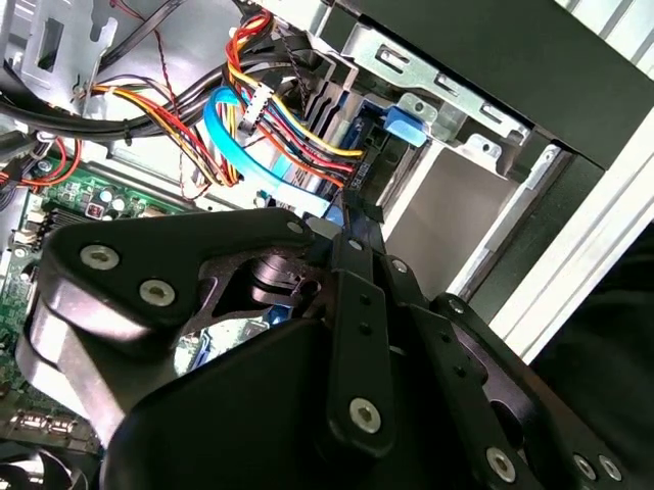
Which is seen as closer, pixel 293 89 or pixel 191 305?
pixel 191 305

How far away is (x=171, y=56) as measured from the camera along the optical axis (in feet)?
0.904

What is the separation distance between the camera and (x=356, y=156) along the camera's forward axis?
6.52 inches

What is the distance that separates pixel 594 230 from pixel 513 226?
0.954ft

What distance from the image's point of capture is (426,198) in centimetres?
28.5

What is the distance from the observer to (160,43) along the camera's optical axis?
27.1 cm

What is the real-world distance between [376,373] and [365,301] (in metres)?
0.024

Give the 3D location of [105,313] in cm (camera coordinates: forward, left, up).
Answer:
(6.7, 3.6, -1.2)

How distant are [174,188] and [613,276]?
468mm

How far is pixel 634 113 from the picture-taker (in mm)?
160

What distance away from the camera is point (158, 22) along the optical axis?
0.253m

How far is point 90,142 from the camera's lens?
28.2 cm

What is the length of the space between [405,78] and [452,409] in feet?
0.378

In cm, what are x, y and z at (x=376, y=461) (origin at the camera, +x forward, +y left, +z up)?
(6.1, -0.8, -3.3)

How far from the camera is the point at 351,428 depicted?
6.1 cm

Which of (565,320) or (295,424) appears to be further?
(565,320)

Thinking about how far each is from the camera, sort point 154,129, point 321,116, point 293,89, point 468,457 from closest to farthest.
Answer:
point 468,457 < point 321,116 < point 154,129 < point 293,89

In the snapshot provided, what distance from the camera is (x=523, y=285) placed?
41.9 cm

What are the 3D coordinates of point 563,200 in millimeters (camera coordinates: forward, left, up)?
(172, -102, 18)

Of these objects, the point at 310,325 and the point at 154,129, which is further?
the point at 154,129

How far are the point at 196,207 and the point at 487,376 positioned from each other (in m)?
0.265

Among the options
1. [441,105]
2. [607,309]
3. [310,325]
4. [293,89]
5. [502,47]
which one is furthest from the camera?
[607,309]

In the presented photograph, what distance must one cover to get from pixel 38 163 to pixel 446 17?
11.03 inches
